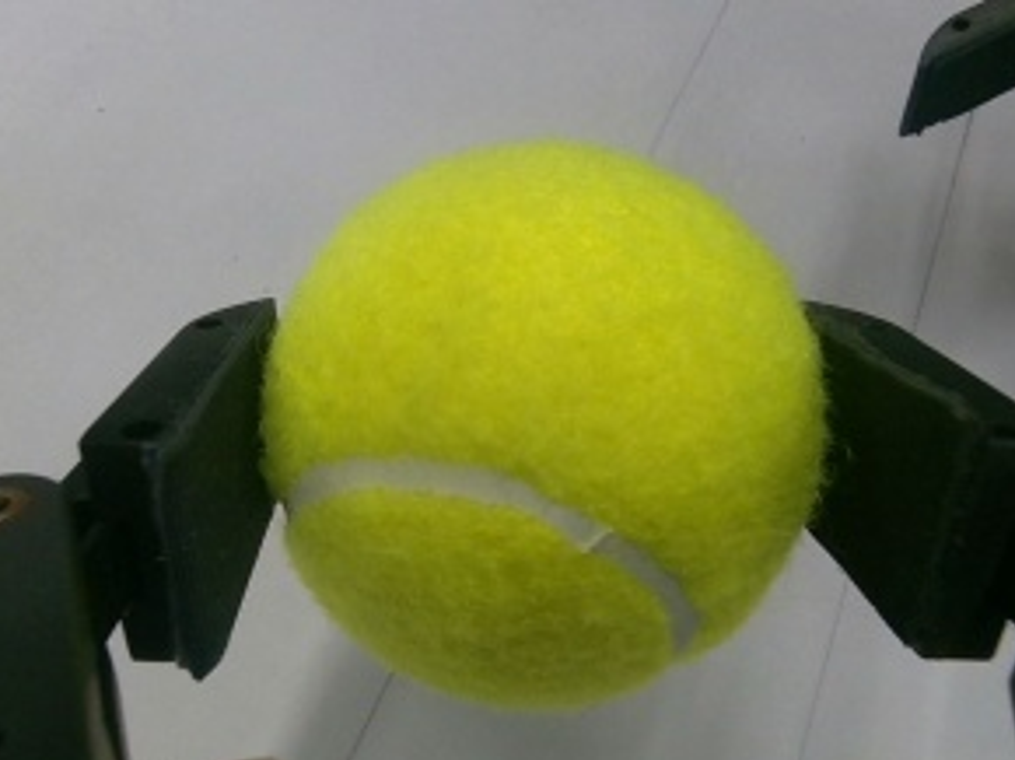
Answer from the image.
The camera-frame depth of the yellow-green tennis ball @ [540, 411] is 2 inches.
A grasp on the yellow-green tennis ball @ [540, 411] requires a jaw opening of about 2 inches.
